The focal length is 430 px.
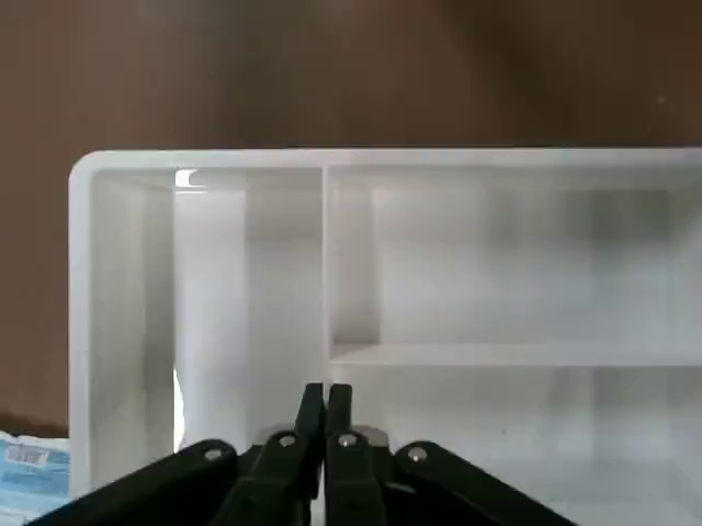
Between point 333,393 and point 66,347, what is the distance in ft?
1.091

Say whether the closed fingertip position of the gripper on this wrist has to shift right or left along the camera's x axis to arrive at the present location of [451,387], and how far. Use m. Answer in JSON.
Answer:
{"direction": "right", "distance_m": 0.049}

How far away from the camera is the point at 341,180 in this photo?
16.4cm

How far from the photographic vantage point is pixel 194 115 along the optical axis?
364 millimetres

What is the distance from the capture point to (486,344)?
0.176m

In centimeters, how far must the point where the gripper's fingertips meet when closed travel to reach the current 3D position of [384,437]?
2.7

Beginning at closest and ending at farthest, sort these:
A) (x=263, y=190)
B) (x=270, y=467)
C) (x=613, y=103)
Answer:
(x=270, y=467)
(x=263, y=190)
(x=613, y=103)

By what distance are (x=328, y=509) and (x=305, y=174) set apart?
11.2cm

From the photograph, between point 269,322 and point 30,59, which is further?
point 30,59

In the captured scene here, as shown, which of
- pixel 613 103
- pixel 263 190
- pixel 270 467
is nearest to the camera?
pixel 270 467

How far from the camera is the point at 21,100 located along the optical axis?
0.366 meters

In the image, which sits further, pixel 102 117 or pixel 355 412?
pixel 102 117

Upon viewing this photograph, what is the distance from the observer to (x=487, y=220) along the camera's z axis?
17.6 cm

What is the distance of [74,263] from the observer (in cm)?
14.8

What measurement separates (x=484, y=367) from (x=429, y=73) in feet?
0.923

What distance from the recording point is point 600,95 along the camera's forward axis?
36.0 cm

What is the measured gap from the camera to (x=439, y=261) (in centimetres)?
17.7

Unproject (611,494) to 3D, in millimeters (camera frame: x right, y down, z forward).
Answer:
(107, 93, 174)

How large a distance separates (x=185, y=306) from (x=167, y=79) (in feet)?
0.905

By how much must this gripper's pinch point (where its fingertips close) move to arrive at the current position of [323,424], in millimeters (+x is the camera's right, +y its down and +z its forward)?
(-1, -3, -25)

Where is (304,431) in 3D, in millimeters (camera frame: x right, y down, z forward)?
(-13, 45, 116)

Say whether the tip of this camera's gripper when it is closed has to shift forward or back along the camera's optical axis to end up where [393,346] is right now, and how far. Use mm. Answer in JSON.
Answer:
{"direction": "forward", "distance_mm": 20}

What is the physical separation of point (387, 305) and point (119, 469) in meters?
0.123

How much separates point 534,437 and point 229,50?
0.368 metres

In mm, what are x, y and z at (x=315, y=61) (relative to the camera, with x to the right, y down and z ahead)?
(-32, -178, 363)

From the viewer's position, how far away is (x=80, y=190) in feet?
0.484
